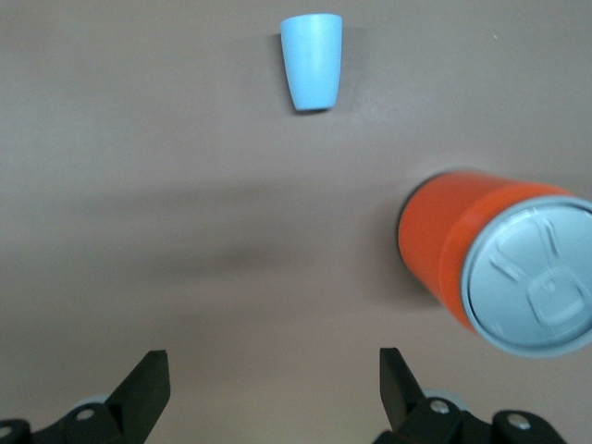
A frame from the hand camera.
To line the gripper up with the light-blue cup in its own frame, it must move two hundred forty-nine millimetres up.
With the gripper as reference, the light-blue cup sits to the right.
